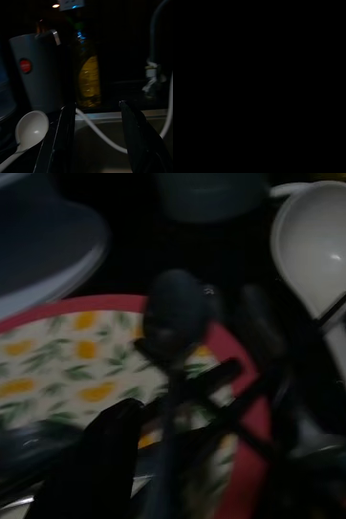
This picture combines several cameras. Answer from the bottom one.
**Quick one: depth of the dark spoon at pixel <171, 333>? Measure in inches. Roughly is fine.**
9

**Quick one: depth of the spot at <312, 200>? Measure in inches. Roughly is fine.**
9

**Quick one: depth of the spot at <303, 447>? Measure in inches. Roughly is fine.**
6

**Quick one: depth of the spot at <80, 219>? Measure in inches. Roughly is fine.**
15

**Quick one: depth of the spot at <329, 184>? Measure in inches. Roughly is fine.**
9

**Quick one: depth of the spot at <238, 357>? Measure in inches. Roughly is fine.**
8

